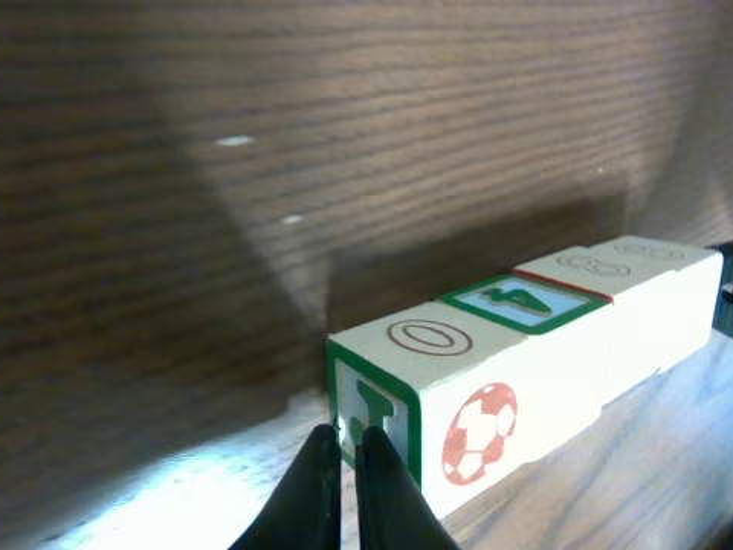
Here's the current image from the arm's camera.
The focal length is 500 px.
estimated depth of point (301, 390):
10.4cm
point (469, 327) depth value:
10.0cm
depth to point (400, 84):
10.2cm
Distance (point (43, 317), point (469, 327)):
7.4cm
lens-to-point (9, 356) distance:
7.0cm
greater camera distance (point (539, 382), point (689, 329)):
point (689, 329)
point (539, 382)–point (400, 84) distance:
6.6cm
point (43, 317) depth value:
7.2cm
